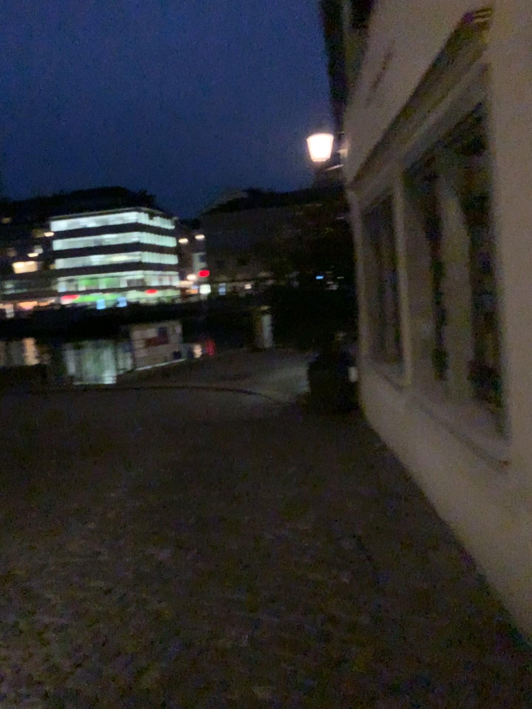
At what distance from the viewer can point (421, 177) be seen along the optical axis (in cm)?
387

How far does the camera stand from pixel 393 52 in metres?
4.11

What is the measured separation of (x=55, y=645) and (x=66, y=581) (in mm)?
595

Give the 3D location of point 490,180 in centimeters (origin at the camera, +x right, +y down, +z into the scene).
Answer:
(106, -78, 279)

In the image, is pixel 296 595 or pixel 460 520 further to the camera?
pixel 460 520

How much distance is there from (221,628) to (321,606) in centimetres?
45

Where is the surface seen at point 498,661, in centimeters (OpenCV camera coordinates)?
(85, 114, 215)

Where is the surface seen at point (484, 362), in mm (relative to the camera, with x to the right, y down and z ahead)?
(1161, 85, 3127)

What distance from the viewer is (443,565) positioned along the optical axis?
2.96m

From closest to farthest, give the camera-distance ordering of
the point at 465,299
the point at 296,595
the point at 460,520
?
the point at 296,595 → the point at 460,520 → the point at 465,299

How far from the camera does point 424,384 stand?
4.48m

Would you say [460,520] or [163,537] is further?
[163,537]

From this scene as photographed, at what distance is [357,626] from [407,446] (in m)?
2.46

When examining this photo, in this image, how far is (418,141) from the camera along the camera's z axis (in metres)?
3.53

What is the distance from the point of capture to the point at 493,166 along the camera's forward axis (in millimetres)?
2365

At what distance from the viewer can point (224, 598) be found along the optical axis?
2744mm

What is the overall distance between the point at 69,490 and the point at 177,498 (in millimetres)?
953

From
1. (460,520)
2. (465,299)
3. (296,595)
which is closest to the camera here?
(296,595)

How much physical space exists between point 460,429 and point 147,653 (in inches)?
72.0

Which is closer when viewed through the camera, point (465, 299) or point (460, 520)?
point (460, 520)

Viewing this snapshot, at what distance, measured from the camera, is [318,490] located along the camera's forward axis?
4254mm

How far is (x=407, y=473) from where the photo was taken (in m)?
4.54

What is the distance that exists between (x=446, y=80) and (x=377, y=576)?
7.99 feet
